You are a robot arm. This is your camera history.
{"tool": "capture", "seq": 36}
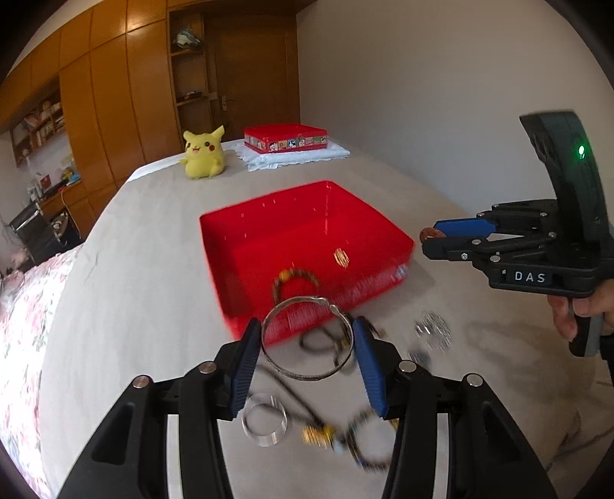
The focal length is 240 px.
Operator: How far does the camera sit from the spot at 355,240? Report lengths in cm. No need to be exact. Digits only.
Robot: 40
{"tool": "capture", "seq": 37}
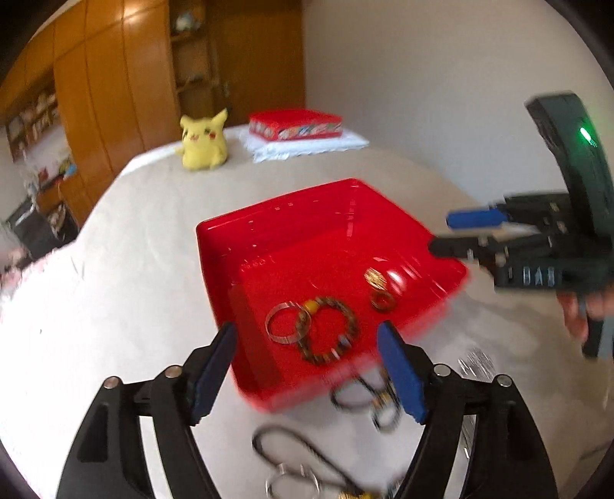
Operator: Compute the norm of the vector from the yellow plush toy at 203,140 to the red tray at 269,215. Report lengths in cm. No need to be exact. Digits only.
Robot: 35
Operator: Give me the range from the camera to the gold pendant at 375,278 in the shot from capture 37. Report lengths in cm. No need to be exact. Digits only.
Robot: 29
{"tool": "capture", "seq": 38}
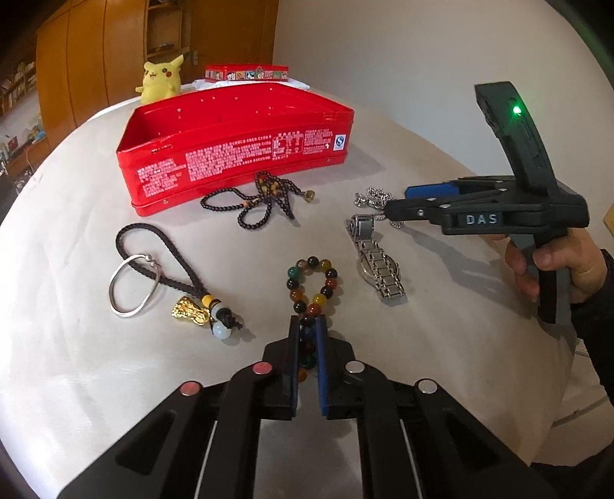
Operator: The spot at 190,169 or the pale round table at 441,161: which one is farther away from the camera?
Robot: pale round table at 441,161
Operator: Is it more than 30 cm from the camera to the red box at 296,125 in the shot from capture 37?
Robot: Yes
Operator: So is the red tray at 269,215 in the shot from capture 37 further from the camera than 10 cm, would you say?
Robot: Yes
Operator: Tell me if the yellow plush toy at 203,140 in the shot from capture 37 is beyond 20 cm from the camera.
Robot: Yes
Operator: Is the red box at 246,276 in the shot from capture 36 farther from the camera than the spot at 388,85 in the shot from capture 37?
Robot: No
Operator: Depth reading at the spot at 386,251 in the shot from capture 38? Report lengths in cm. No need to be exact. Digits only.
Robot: 18
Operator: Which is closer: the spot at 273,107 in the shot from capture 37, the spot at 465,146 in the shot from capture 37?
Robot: spot at 465,146 in the shot from capture 37
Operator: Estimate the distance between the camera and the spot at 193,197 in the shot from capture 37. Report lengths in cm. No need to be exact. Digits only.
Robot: 46
